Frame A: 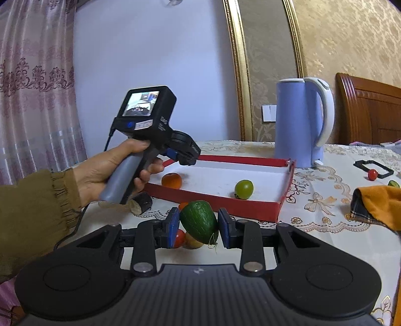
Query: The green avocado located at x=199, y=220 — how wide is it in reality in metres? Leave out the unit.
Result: 0.024
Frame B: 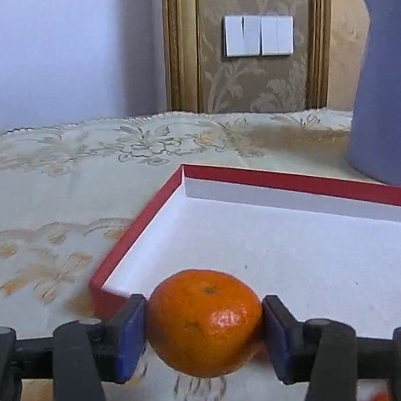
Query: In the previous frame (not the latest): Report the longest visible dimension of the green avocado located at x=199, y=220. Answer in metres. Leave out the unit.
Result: 0.034
